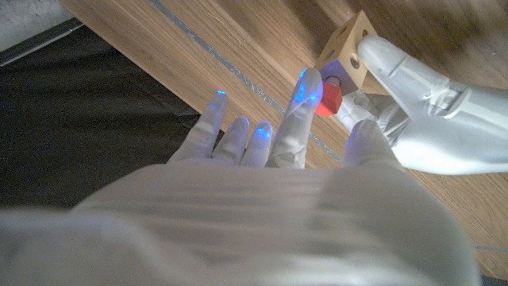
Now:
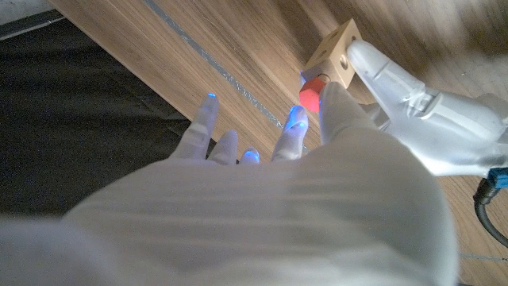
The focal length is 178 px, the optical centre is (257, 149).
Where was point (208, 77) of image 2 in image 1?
[216, 72]
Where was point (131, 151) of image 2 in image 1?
[149, 148]
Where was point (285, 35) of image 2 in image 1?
[290, 25]
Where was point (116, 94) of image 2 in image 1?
[132, 94]
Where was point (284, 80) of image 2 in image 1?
[292, 72]
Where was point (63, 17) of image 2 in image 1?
[81, 24]
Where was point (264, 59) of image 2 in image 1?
[270, 51]
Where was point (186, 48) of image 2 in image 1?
[194, 45]
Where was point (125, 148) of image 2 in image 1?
[144, 145]
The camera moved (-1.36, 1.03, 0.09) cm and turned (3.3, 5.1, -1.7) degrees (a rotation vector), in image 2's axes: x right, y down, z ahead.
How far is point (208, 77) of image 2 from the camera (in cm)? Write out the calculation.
Match in image 1: (216, 72)
Lens distortion: small, but non-square pixels can throw off triangulation
Estimated depth ≈ 41.1 cm
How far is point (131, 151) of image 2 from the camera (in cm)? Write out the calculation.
Match in image 1: (149, 148)
Lens distortion: small
Without the rotation = (149, 148) rotated by (-3.3, -5.1, 1.7) degrees = (126, 155)
Shift in x = 126 − 131 = -5 px, too small to triangulate
Estimated depth ≈ 47.5 cm
